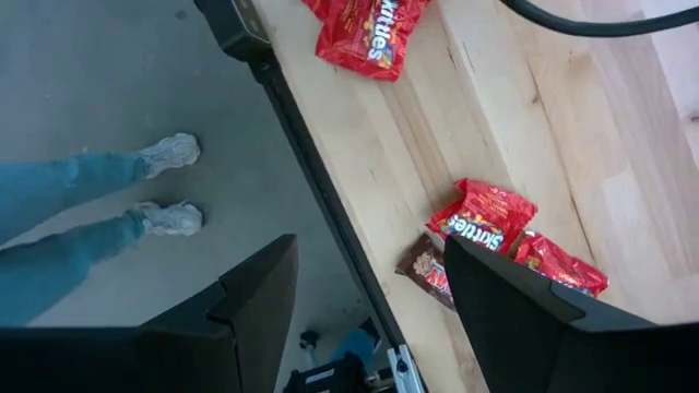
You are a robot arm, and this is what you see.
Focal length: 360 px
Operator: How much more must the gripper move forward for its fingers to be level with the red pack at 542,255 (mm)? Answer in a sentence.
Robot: Along the tool axis, the red pack at 542,255 sits beyond the tool tip by 164 mm.
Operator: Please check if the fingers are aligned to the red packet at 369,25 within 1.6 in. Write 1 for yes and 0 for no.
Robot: 0
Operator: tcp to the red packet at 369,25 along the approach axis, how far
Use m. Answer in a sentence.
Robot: Along the gripper's pointing direction, the red packet at 369,25 lies ahead of the fingertips by 0.208 m.
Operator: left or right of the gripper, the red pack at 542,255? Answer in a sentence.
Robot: Measured against the claw, the red pack at 542,255 lies right.
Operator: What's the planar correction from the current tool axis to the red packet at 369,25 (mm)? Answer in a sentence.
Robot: Aligning the claw with the red packet at 369,25 in the gripper's own frame takes 6 mm to the right and 82 mm up.
